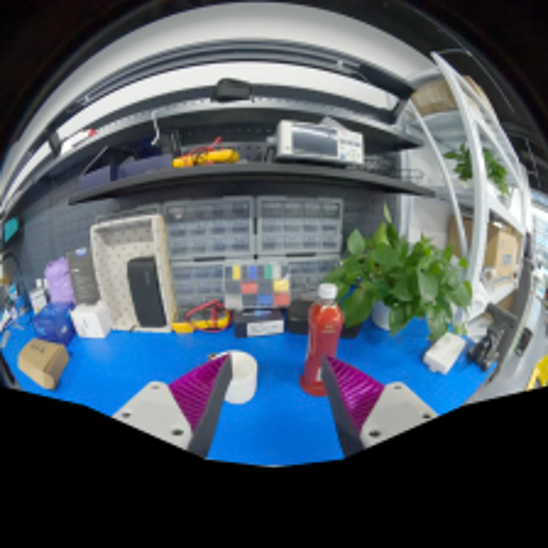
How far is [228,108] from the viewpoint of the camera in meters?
0.470

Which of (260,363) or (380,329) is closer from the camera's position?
(260,363)

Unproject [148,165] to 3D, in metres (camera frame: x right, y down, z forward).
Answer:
(-0.374, -0.316, 0.484)

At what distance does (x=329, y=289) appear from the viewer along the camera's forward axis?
0.339 meters

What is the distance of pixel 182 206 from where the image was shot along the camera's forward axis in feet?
1.877

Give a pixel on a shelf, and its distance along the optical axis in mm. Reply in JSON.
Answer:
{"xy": [245, 167], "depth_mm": 441}

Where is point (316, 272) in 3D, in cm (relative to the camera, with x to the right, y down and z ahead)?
(14.0, 0.0, 71.4)

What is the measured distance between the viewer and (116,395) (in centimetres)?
30.8

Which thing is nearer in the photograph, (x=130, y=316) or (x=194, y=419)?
(x=194, y=419)

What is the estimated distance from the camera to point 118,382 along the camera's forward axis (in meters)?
0.347

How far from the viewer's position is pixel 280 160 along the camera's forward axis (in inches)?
18.54

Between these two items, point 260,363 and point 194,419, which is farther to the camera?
point 260,363

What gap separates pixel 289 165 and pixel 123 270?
601 mm

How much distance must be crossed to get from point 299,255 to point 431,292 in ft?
1.410

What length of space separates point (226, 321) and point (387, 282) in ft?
1.564

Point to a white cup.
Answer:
(238, 377)

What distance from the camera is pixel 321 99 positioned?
0.620m

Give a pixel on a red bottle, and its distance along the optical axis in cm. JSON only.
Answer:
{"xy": [321, 338], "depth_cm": 34.5}

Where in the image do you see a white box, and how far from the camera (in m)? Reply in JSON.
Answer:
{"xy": [113, 277], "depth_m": 0.575}

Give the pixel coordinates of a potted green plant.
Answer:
(404, 275)

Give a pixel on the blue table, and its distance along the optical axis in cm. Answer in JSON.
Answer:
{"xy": [270, 422], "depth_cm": 31.9}

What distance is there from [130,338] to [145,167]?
0.521m

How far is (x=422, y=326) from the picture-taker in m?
0.589
